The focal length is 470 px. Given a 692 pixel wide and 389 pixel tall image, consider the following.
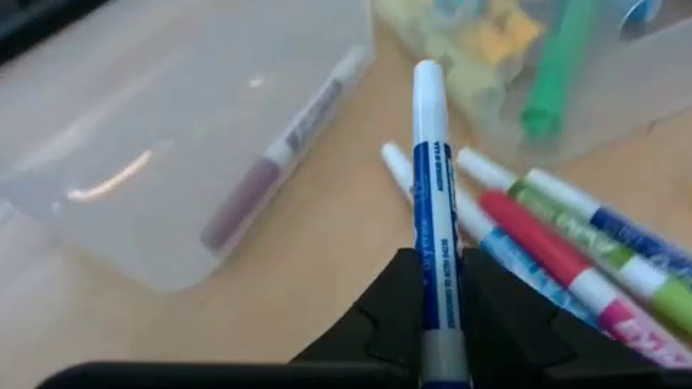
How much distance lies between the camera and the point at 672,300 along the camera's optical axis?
13.2 cm

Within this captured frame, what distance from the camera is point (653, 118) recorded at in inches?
7.35

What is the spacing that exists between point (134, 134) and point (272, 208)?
12.2cm

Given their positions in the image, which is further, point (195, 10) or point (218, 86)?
point (195, 10)

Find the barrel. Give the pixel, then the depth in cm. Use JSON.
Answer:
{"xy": [435, 303], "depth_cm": 8.9}

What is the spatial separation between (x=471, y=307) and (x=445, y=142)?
0.050m

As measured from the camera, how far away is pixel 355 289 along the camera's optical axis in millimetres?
176

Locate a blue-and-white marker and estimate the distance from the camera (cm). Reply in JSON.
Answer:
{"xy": [431, 185], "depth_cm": 10.9}

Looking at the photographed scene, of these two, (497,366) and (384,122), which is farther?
(384,122)

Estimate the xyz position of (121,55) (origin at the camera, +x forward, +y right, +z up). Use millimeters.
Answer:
(361, -168, 105)

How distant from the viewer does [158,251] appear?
0.216 meters

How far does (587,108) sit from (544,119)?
17mm

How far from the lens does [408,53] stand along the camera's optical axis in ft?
0.862

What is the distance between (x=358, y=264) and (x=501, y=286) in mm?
105

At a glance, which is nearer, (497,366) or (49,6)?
(497,366)

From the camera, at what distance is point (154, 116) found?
290mm

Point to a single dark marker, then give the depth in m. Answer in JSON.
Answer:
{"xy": [277, 165], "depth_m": 0.219}

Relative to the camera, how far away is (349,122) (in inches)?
9.41

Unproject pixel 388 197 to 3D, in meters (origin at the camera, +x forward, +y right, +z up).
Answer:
(0.201, 0.019, -0.001)

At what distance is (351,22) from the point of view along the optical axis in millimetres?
299
